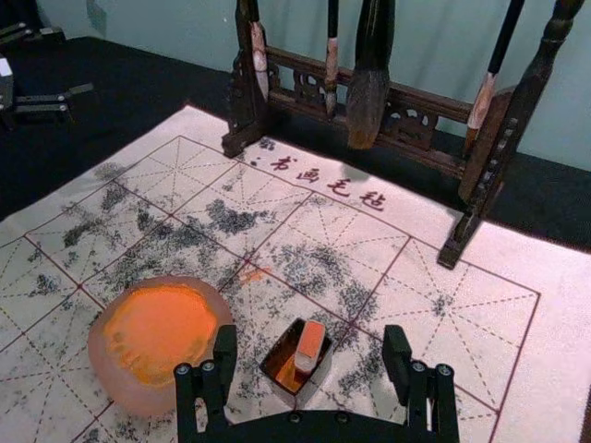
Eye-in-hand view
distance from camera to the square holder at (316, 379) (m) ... 0.21
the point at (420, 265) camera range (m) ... 0.29
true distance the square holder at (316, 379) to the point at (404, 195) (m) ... 0.20
